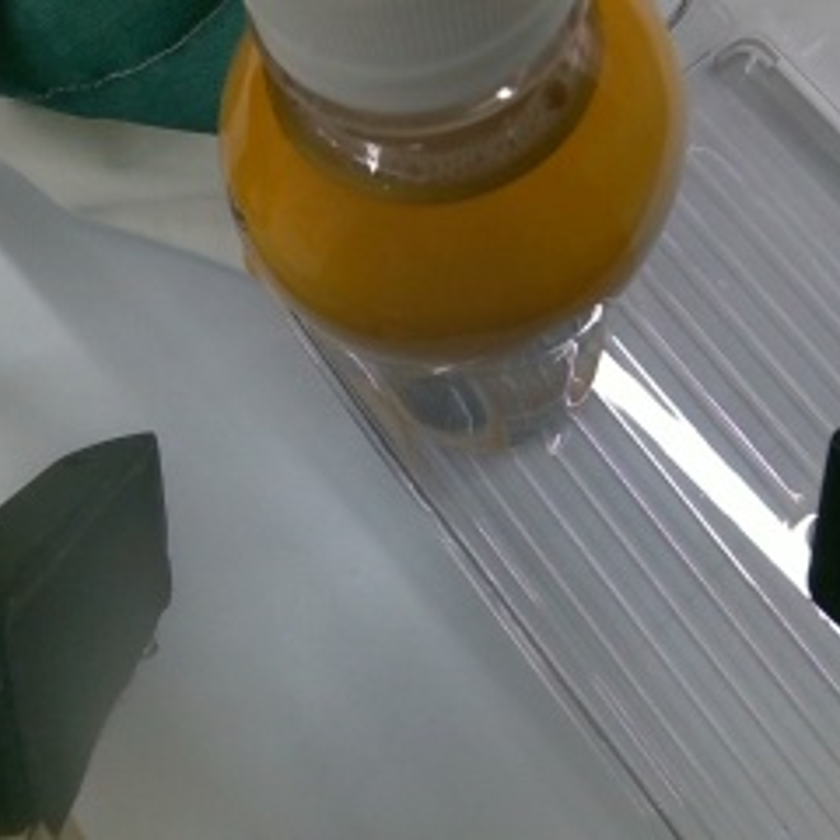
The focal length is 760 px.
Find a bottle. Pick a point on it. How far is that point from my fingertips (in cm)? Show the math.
Where the fingertips would meet: pixel (479, 463), depth ≈ 11.2 cm
Bottle: pixel (453, 131), depth ≈ 7.2 cm
Forward = object depth − fingertip depth = 7.2 − 11.2 = -4.0 cm
Right of the fingertips ≈ -0.6 cm
Down from the fingertips ≈ -3.4 cm
Distance = √(forward² + right² + down²) = √((-4.0)² + (-0.6)² + (-3.4)²) = 5.3 cm
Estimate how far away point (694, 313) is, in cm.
21.4
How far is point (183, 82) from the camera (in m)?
0.149
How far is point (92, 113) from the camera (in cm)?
16.2
